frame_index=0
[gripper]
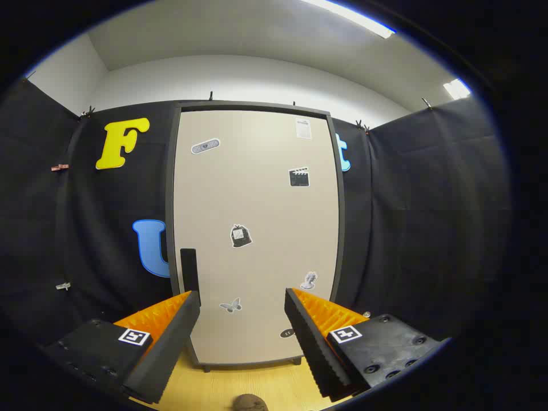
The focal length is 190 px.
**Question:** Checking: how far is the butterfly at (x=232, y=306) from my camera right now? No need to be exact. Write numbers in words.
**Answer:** Thirty-three centimetres

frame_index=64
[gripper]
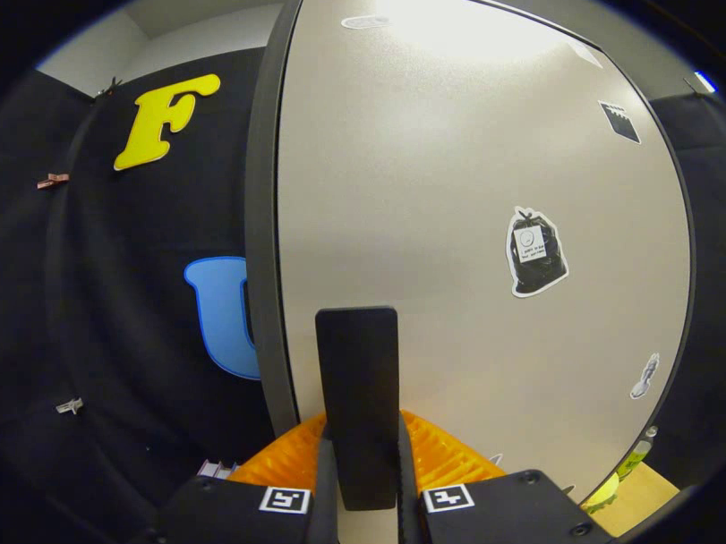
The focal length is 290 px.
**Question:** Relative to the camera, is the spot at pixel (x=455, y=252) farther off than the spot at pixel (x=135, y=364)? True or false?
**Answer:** False

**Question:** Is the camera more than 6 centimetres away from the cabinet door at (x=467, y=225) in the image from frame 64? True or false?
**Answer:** True

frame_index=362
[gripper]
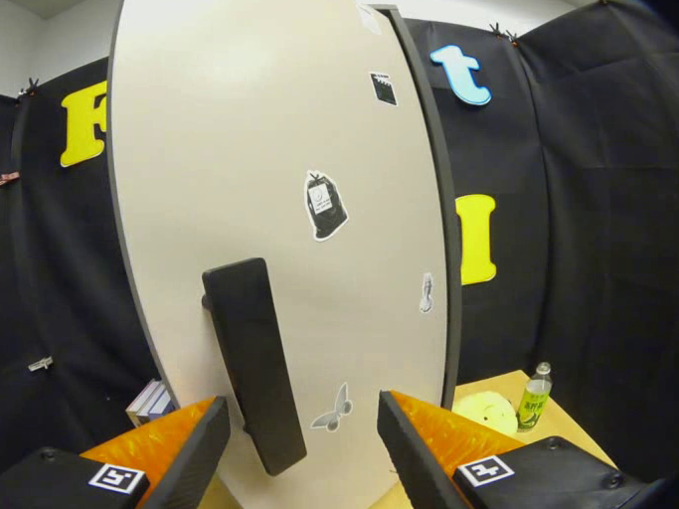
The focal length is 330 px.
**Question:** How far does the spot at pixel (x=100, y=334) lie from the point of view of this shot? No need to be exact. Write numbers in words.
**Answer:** Seventy-one centimetres

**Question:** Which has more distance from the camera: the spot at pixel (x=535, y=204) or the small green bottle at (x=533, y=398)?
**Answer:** The spot at pixel (x=535, y=204)

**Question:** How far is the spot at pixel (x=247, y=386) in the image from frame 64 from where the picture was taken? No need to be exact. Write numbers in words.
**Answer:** Fifty-three centimetres

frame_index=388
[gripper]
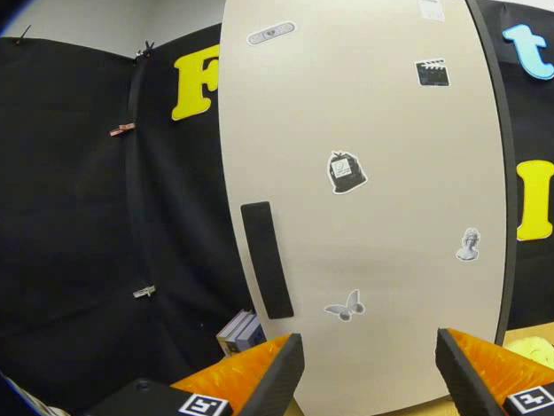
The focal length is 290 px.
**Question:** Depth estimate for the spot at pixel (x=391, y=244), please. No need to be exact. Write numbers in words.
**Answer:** Thirty centimetres

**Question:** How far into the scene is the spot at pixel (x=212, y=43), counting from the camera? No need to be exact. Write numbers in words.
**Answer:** Eighty-seven centimetres

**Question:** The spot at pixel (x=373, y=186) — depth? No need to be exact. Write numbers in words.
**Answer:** Thirty centimetres

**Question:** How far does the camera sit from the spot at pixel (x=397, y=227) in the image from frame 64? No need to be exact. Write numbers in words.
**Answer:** Thirteen centimetres

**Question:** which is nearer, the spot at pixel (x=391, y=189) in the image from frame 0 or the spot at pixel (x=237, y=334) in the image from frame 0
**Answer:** The spot at pixel (x=237, y=334) in the image from frame 0

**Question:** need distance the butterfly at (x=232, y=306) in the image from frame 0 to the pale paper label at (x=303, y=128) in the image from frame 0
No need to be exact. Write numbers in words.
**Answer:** Forty-seven centimetres

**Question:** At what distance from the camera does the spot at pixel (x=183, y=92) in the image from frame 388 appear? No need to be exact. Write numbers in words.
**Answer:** Ninety-one centimetres

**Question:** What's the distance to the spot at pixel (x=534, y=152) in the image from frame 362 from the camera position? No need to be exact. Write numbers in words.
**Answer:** Ninety-two centimetres

